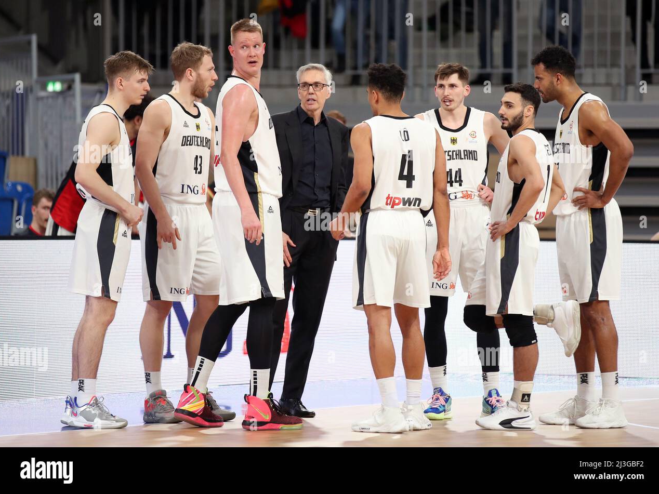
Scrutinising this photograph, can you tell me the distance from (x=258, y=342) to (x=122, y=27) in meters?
15.1

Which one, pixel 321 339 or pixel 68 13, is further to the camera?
pixel 68 13

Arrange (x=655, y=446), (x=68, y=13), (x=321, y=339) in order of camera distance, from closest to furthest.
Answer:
(x=655, y=446) < (x=321, y=339) < (x=68, y=13)

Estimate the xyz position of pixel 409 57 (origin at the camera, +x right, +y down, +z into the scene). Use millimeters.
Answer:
(1016, -2394, 21139)

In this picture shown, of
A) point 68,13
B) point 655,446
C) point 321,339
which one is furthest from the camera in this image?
point 68,13

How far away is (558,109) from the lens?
21.2 metres

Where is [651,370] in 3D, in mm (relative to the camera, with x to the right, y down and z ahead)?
(2656, 1016, 13777)

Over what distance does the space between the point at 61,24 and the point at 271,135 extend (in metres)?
17.5

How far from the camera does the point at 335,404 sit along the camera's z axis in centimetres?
1109

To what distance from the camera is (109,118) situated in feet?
31.1

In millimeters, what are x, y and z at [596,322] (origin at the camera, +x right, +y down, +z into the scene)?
(1539, 438, 9630)

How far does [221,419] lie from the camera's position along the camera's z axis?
30.0ft

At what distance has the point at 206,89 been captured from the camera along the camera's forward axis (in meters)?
10.1

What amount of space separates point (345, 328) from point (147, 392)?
4018 millimetres

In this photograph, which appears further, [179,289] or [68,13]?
[68,13]

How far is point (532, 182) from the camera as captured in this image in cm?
922

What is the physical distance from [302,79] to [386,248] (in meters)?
1.58

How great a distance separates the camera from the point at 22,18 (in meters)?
26.4

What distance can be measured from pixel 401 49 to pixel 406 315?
12.9 meters

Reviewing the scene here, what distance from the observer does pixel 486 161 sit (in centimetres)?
1090

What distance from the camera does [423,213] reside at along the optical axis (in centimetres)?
944

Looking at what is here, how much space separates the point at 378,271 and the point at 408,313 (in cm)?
50

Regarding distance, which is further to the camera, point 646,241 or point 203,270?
point 646,241
